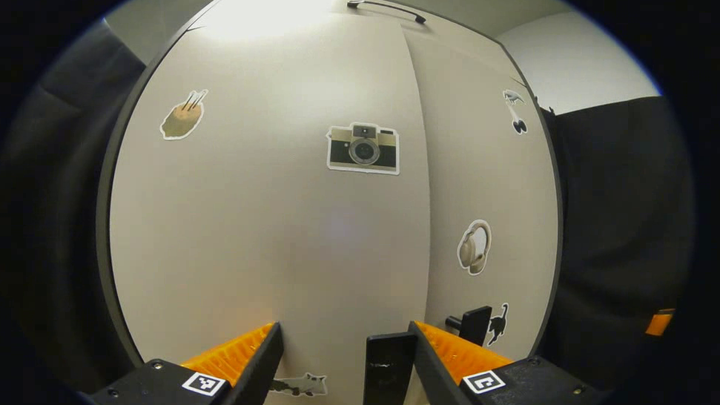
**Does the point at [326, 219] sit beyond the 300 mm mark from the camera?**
no

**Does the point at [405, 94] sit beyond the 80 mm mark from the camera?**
yes

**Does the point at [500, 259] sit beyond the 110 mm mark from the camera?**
yes

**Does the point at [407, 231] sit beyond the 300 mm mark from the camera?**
no

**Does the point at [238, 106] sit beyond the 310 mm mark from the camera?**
no

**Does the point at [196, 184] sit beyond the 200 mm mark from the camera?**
no

